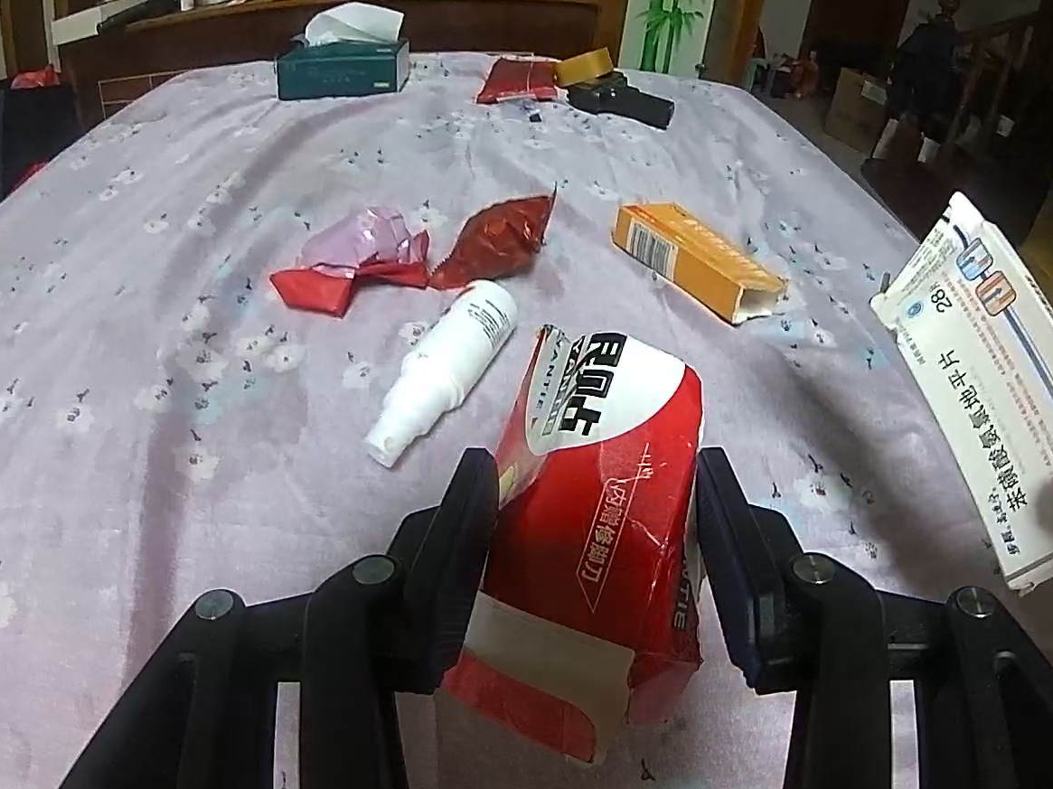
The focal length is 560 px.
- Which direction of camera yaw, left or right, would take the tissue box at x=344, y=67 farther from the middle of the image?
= right
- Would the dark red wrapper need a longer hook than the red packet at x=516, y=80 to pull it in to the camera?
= no
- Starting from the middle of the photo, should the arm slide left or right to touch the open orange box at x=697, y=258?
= right
